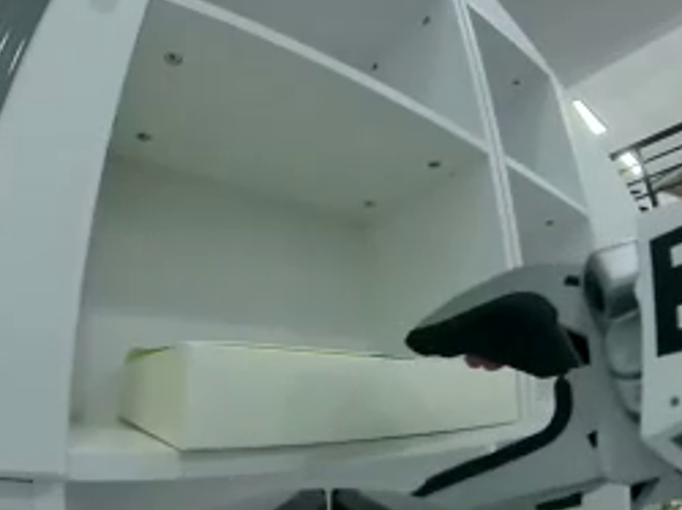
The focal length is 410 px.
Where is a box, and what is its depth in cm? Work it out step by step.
Pixel: (287, 394)
Edges: (323, 350), (323, 445)
Apparent span = 445 - 350 = 95 px
Physical span ≈ 5.8 cm
Depth = focal length * physical span / apparent span = 410 * 5.8 / 95 = 25.0 cm
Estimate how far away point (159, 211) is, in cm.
46.8
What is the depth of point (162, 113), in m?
0.386
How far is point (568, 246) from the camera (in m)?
0.622
